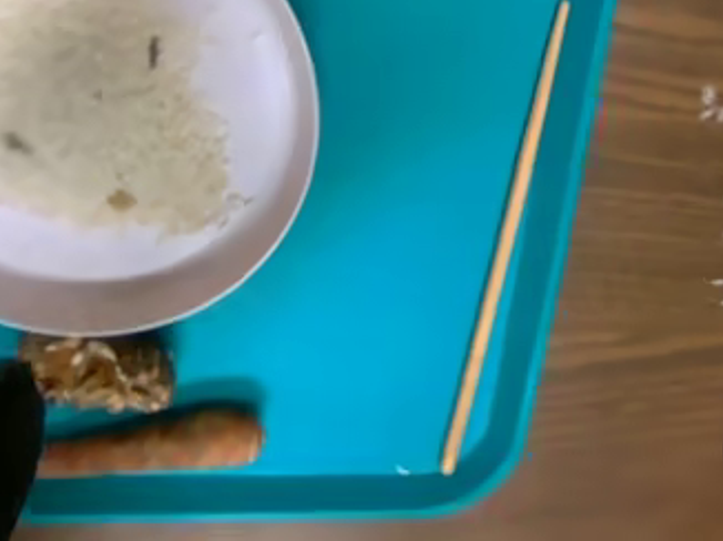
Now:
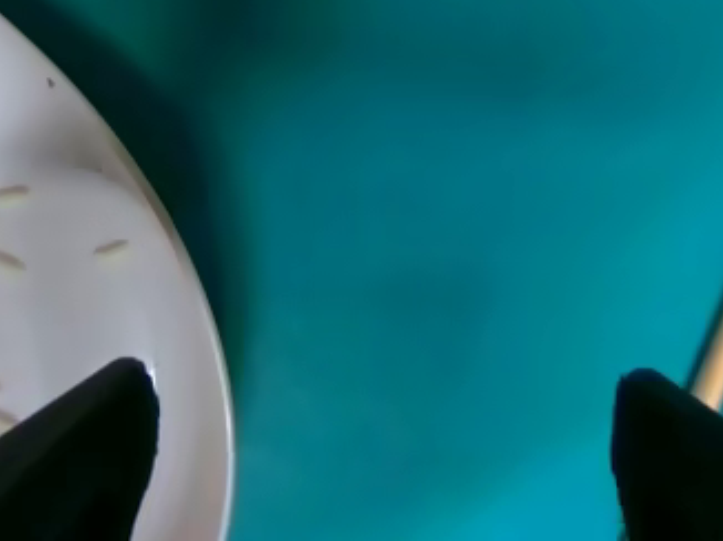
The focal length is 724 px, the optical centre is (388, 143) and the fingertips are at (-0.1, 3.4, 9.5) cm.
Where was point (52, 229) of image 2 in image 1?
[230, 26]
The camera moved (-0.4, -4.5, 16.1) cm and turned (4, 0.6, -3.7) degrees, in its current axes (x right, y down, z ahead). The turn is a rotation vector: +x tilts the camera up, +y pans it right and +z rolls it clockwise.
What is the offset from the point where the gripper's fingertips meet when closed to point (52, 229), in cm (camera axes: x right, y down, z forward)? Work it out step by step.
Same point in image 1: (230, 26)
Lens distortion: small
Corrected for the turn = (230, 26) rotated by (-4, -0.6, 3.7) degrees = (230, 67)
Shift in x = 230 - 52 = 178 px
Pixels from centre = 230 - 388 = -158 px
Depth = (focal length * move right - pixels from centre * move ahead) / shift = (724 * (-0.4) - (-158) * 16.1) / 178 = (-289.6 - (-2543.8)) / 178 = 2254.2 / 178 = 12.7 cm
Right of the camera = (x - centre x) * depth / focal length = (52 - 388) * 12.7 / 724 = -5.9 cm
Down from the camera = (y - centre y) * depth / focal length = (229 - 143) * 12.7 / 724 = 1.5 cm
Offset = (right, down, depth) - fingertips = (-5.9, 1.5, 12.7) - (-0.1, 3.4, 9.5) = (-5.8, -1.9, 3.2) cm
Between the fingers? no
